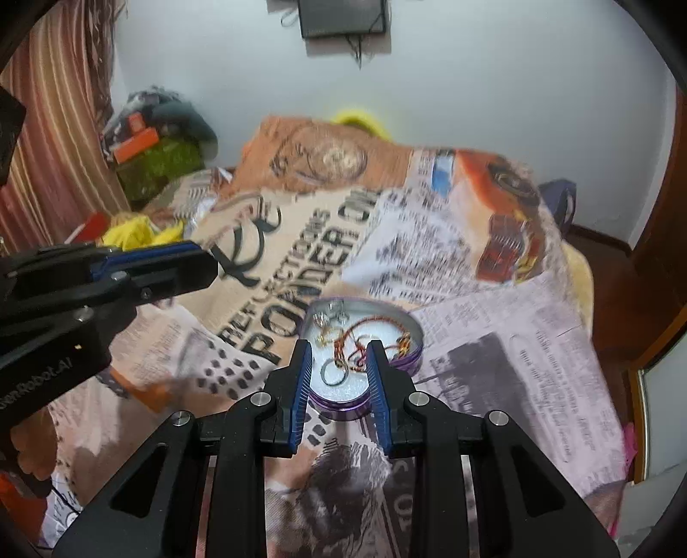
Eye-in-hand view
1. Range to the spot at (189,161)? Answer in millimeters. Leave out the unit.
1366
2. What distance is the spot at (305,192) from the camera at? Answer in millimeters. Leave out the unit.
474
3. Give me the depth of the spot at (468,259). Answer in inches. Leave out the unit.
11.4
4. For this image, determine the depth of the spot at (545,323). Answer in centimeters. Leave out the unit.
20.8
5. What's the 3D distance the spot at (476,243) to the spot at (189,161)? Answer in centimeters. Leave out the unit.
169.1
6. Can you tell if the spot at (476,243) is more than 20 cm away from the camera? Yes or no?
Yes
